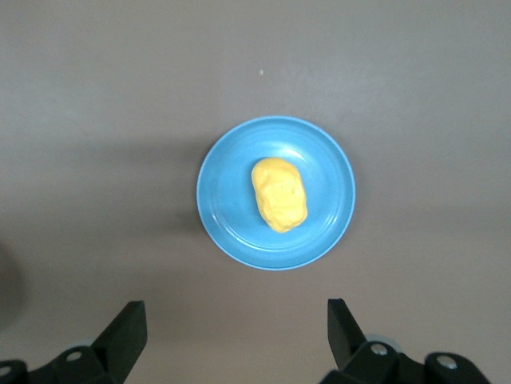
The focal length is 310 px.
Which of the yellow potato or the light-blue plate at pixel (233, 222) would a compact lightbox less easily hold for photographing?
The light-blue plate.
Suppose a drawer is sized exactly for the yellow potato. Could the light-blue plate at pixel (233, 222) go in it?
No.
